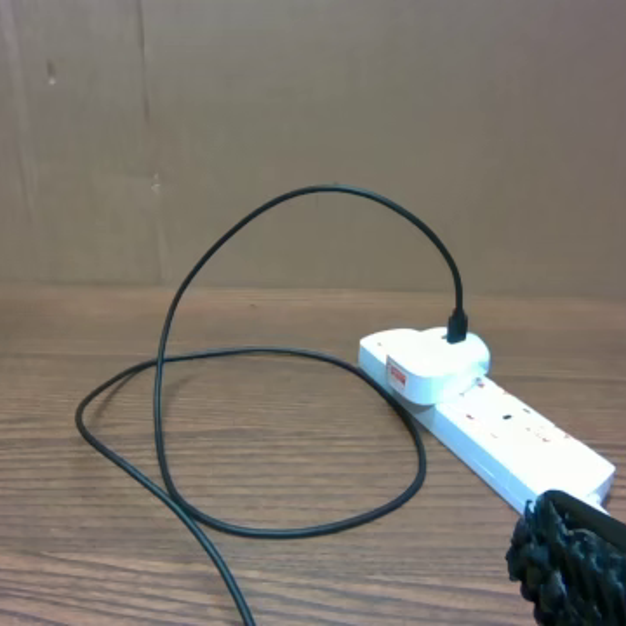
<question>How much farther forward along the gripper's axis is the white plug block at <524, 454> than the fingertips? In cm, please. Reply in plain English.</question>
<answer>Depth-wise, along the approach, the white plug block at <524, 454> lies in front of the fingers by 20.1 centimeters.</answer>
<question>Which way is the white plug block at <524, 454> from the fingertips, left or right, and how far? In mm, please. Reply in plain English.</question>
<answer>The lateral move that lines the hand up with the white plug block at <524, 454> is 159 millimeters to the right.</answer>
